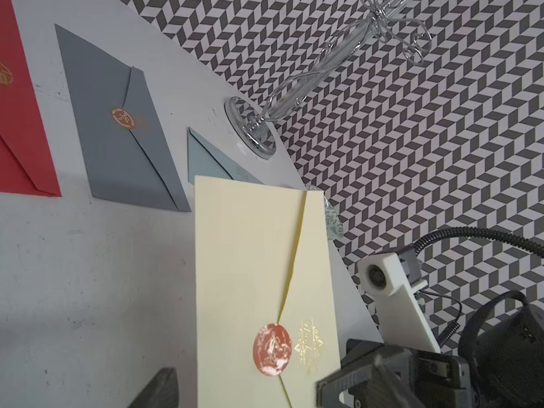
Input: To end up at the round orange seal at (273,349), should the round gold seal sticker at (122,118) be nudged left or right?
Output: right
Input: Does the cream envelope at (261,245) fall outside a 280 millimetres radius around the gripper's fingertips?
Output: no
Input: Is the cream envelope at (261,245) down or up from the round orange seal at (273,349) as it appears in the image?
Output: up
